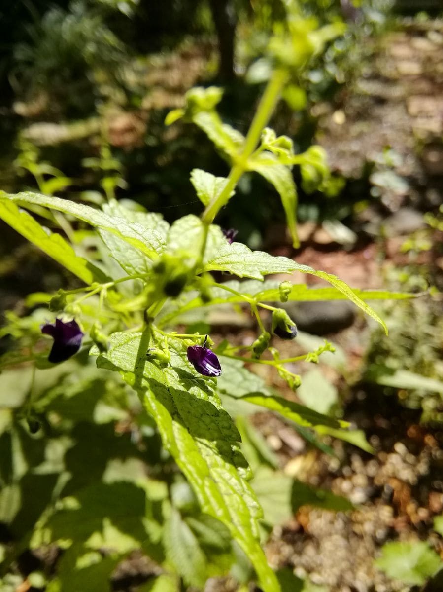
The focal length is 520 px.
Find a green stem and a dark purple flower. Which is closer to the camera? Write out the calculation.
Green stem: pixel (248, 144), depth: about 13.1 cm
Dark purple flower: pixel (63, 339), depth: about 15.9 cm
Depths: 13.1 < 15.9
Closer to the camera: green stem
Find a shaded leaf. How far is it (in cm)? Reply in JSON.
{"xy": [292, 411], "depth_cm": 19.1}
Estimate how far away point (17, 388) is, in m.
0.266
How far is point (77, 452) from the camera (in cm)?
26.4
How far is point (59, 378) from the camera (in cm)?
25.8
